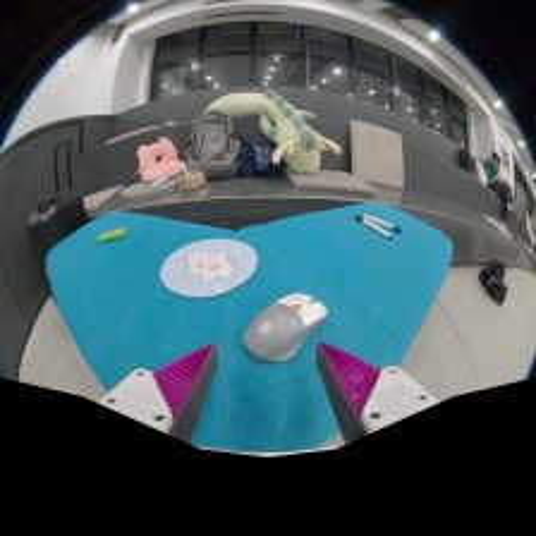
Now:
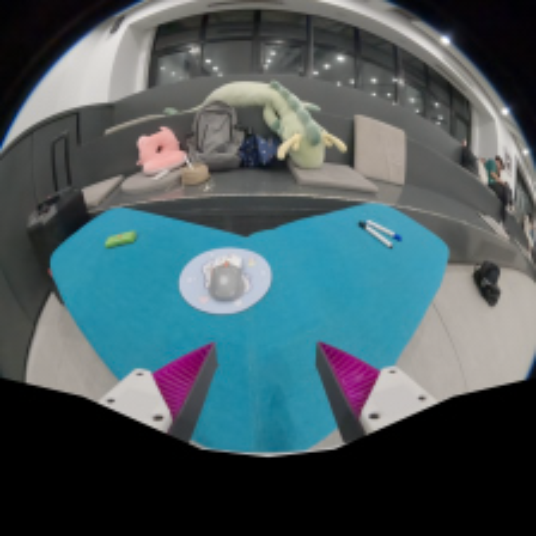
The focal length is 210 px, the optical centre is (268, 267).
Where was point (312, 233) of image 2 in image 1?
[305, 226]
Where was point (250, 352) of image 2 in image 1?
[226, 338]
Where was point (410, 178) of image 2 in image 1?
[409, 182]
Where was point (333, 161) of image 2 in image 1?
[331, 168]
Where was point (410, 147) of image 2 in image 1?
[407, 150]
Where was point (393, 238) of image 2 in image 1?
[392, 230]
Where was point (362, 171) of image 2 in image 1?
[360, 176]
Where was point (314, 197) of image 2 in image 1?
[310, 198]
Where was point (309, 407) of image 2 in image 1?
[296, 405]
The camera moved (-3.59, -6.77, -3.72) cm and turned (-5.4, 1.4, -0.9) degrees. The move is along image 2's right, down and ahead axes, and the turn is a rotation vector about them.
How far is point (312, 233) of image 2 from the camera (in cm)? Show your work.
In image 1: (305, 226)
Lens distortion: small
Without the rotation = (305, 226) rotated by (5.4, -1.4, 0.9) degrees = (301, 206)
Shift in y = 206 − 233 = -27 px
Pixels from centre = 206 − 267 = -61 px
Depth = (focal length × move down − pixels from centre × move ahead) / shift = (210 × (-6.77) − (-61) × (-3.72)) / (-27) = (-1421.7 − 226.92) / (-27) = -1648.62 / (-27) = 61.1 cm
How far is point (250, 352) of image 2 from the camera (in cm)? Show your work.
In image 1: (226, 338)
Lens distortion: too large to triangulate
Depth by eye ≈ 31.9 cm
